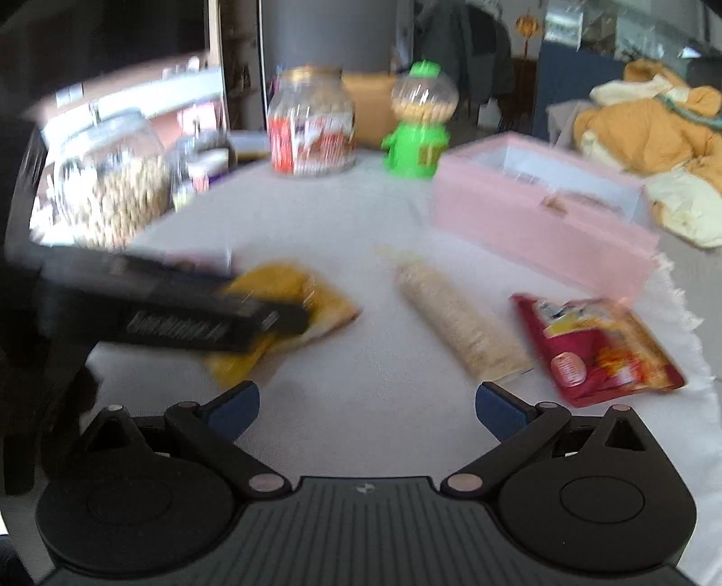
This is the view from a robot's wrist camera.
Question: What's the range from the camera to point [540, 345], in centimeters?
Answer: Somewhere near 17.7 cm.

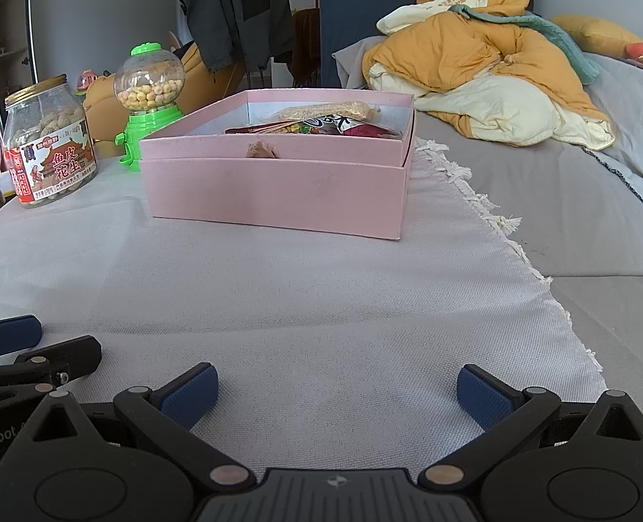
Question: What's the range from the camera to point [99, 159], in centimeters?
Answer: Somewhere near 44.2 cm.

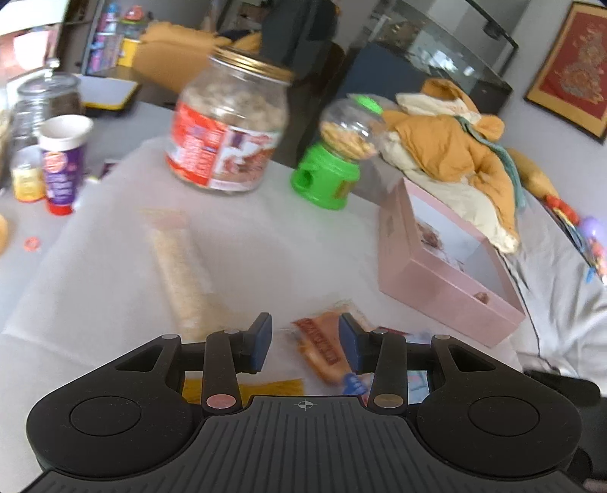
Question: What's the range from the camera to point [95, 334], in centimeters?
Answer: Somewhere near 12.9 cm.

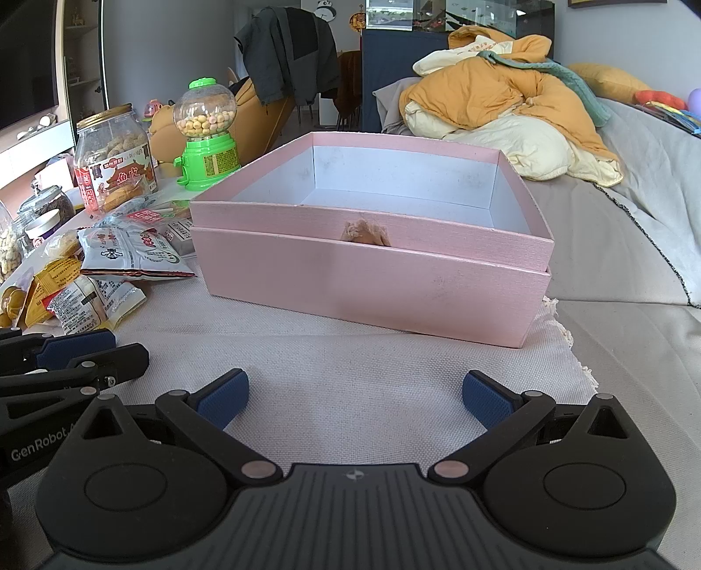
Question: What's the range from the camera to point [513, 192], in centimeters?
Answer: Somewhere near 19.7 cm.

